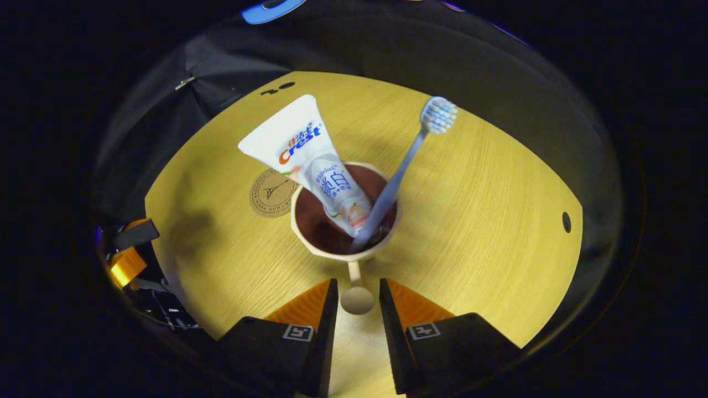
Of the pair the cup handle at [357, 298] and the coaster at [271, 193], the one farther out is the coaster.
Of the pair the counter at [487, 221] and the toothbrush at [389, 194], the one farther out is the counter.
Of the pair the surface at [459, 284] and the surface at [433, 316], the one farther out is the surface at [459, 284].
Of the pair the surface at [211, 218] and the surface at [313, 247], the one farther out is the surface at [211, 218].
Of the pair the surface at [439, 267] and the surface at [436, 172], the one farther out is the surface at [436, 172].
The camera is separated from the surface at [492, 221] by 173mm.
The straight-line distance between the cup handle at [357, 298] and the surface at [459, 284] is 132mm.
